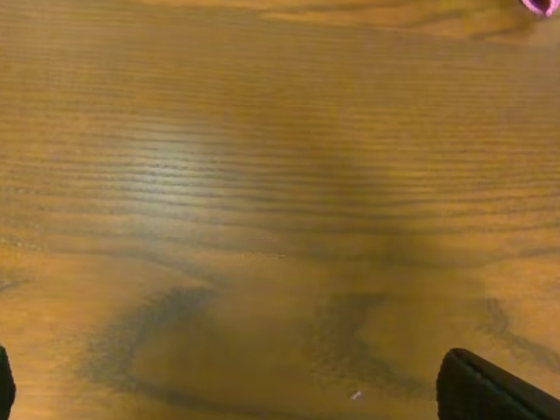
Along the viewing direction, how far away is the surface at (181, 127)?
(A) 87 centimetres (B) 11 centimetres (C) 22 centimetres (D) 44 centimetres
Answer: (C) 22 centimetres
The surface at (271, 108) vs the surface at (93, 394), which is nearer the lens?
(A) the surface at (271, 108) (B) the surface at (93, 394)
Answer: (B) the surface at (93, 394)
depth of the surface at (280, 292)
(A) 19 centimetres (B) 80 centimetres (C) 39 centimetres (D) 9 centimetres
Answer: (A) 19 centimetres
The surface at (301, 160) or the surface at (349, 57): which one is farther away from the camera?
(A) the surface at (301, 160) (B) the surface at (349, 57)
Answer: (B) the surface at (349, 57)
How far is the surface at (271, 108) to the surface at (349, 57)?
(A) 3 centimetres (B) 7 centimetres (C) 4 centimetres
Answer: (B) 7 centimetres
